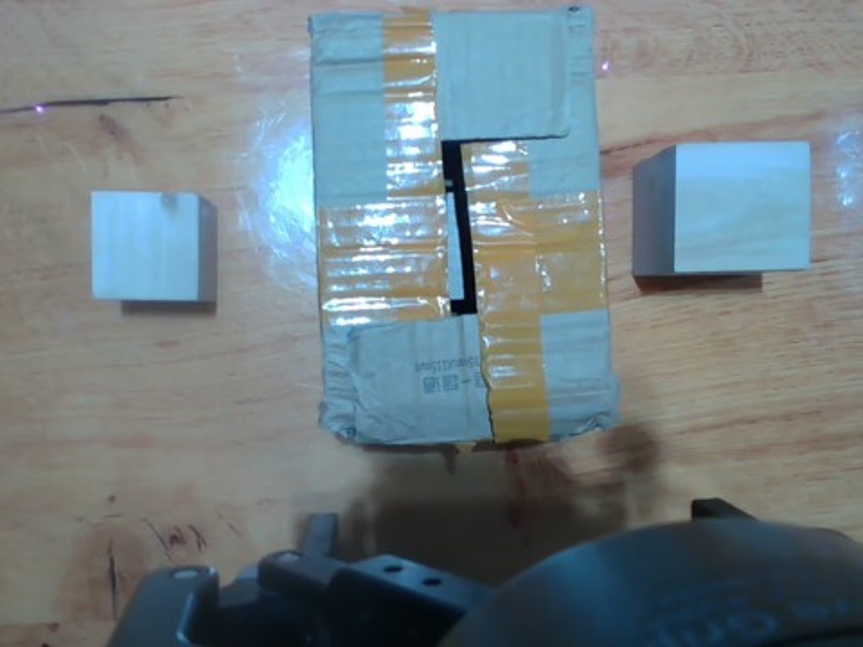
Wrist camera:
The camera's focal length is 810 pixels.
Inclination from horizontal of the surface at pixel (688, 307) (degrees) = 0
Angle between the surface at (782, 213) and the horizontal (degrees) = 0
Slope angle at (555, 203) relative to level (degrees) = 2
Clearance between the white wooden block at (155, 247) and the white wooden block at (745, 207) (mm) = 209
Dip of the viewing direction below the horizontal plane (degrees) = 85
